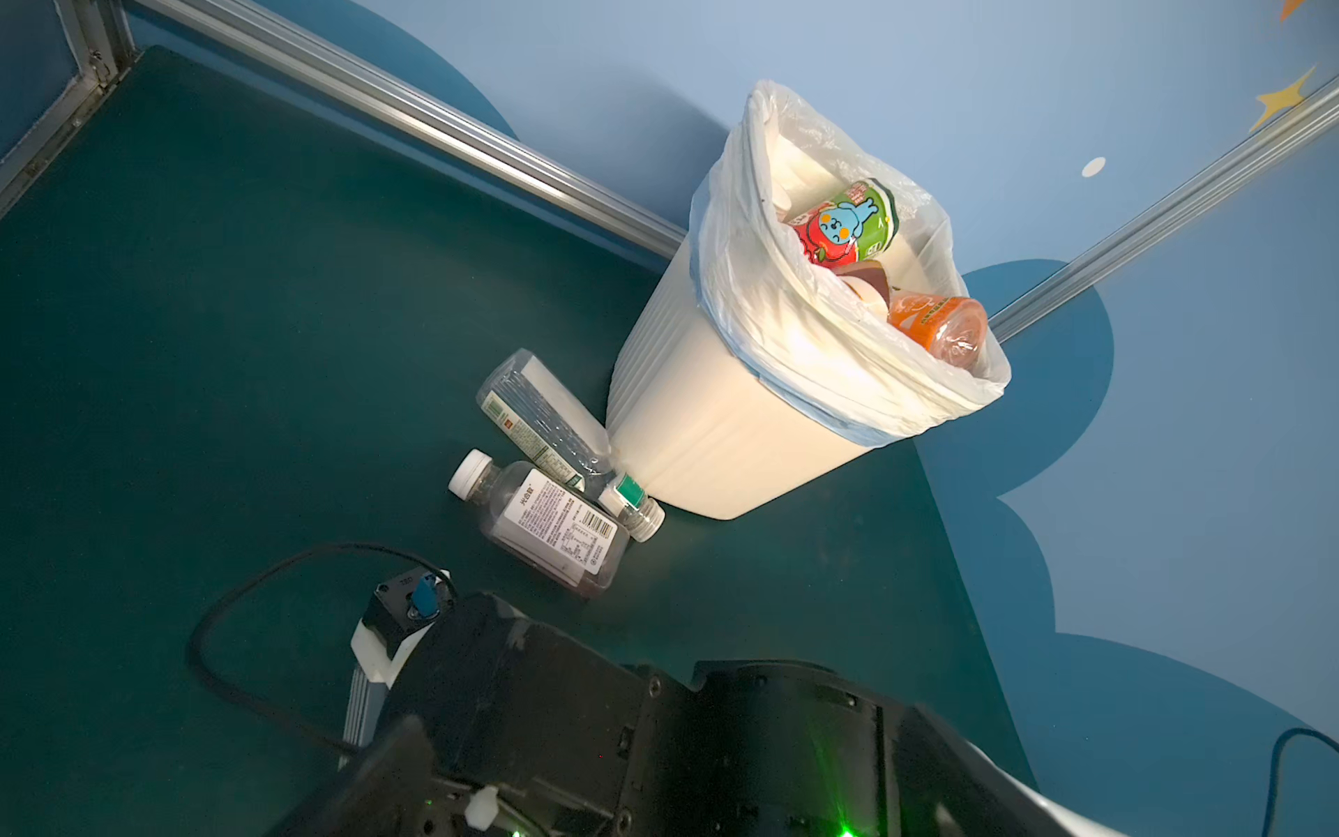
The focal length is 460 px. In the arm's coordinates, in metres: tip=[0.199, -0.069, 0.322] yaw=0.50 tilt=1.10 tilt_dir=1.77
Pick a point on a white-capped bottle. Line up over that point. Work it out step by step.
White-capped bottle: at (537, 518)
Spot straight below the gripper: (564, 743)
Error right in the image ≈ 0.041 m (measured parallel to the ground, though from here the point appears left of the landing spot)
Error up in the image ≈ 0.162 m
Image right, in the arm's axes = (cos(yaw), sin(yaw)) = (cos(0.50), sin(0.50)) = (0.878, 0.479)
Image up, in the arm's axes = (-sin(yaw), cos(yaw)) = (-0.479, 0.878)
Move = error right · image right + error up · image up = 0.041 · (0.878, 0.479) + 0.162 · (-0.479, 0.878) = (-0.042, 0.162) m
Target = tip + move = (0.199, -0.069) + (-0.042, 0.162) = (0.157, 0.093) m
Distance to move = √((-0.042)² + 0.162²) = 0.167 m
Lined up before moving (within 0.02 m)? 0.167 ≥ 0.02, so no
